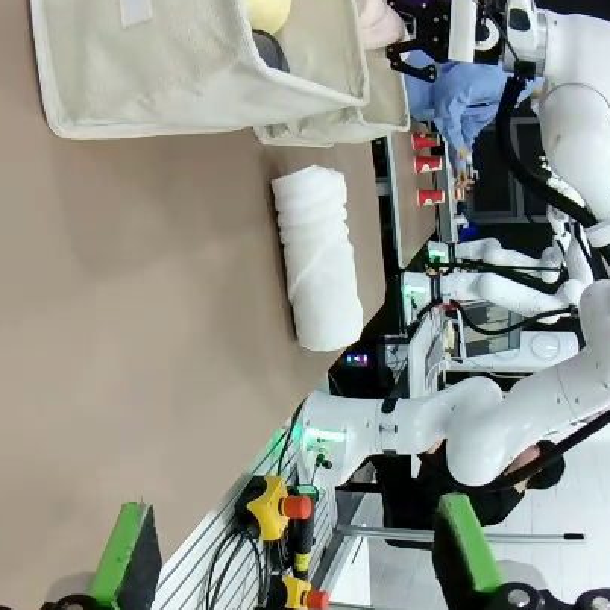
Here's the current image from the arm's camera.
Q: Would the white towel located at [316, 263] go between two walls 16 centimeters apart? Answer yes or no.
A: yes
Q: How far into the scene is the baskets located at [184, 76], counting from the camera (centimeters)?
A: Looks like 25.9 centimeters.
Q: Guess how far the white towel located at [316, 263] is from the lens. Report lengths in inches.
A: It's 23.5 inches away.
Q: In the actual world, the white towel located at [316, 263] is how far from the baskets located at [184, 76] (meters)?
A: Close to 0.350 meters.
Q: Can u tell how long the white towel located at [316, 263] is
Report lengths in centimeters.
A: I'd guess 20.8 centimeters.
